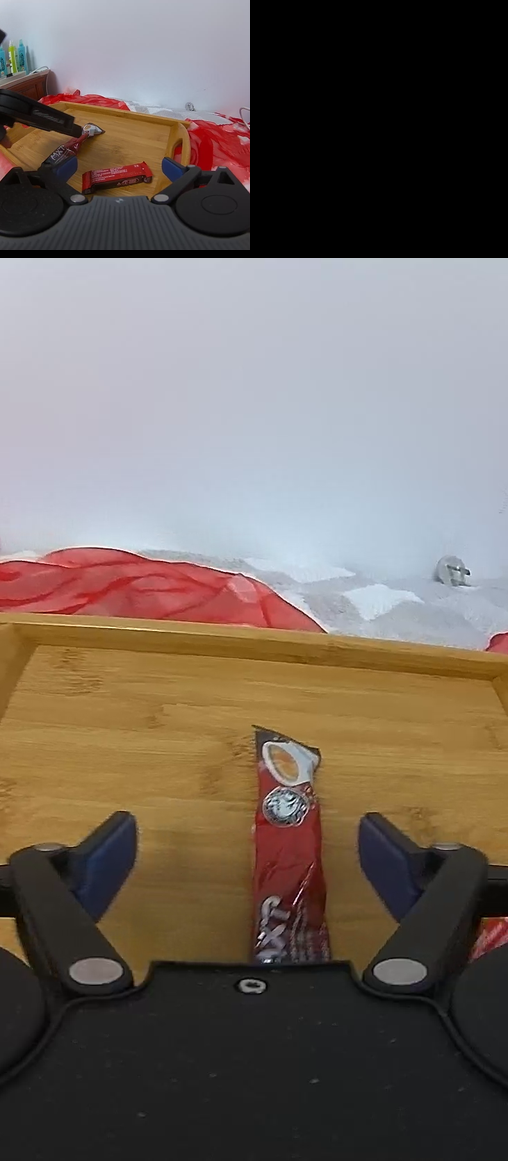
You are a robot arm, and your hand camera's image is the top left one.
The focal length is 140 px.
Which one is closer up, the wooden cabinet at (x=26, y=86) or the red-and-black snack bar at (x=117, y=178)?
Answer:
The red-and-black snack bar.
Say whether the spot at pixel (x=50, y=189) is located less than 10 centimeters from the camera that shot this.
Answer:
Yes.
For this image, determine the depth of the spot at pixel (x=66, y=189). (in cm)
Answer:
6.2 centimeters.
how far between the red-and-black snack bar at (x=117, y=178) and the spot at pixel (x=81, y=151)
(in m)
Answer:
0.096 meters.
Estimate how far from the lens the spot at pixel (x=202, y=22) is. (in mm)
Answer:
332 millimeters.
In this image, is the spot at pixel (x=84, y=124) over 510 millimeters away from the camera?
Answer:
No.
